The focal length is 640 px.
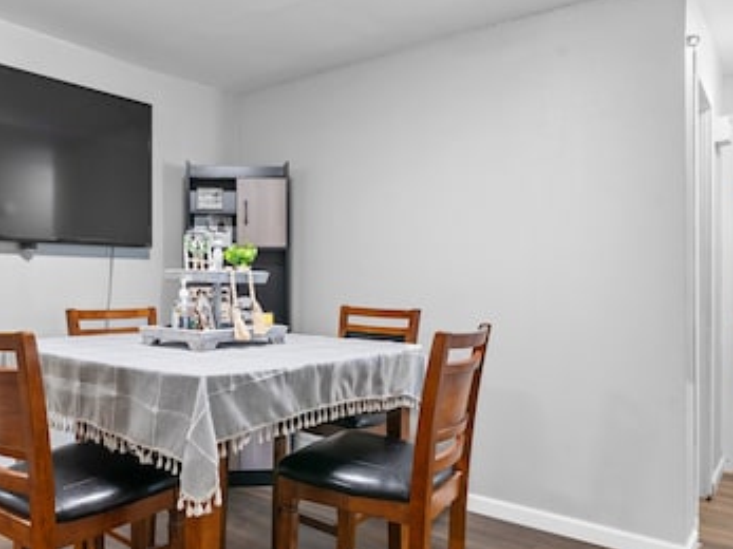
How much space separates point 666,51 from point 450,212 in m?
1.13

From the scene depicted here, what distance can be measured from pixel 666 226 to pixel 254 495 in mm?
2343

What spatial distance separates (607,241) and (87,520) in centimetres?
242

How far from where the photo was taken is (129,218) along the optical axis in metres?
3.41

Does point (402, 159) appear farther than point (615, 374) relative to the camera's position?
Yes

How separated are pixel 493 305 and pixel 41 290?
7.43 ft

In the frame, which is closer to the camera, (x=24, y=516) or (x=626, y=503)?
(x=24, y=516)

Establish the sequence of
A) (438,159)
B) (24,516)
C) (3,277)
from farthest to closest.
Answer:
(438,159)
(3,277)
(24,516)

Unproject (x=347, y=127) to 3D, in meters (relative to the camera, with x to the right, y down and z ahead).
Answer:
(-0.13, -0.86, 3.76)

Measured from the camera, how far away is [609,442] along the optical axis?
296 centimetres

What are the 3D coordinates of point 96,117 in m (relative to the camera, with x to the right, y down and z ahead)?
(-1.42, -0.83, 3.21)

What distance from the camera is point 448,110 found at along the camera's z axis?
3393 mm

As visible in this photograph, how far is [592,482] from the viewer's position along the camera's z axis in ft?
9.80

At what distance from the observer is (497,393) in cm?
325

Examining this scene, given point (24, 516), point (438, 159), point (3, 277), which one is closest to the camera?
point (24, 516)

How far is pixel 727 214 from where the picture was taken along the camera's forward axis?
4088 mm

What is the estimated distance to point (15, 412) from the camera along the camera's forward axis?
4.39 ft

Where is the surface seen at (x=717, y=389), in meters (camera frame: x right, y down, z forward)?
(1.98, 0.67, 3.96)

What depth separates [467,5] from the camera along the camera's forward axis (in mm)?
3028

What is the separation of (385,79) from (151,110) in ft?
4.40

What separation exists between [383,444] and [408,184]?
185 cm

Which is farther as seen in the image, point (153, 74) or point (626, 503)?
point (153, 74)

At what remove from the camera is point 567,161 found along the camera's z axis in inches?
121
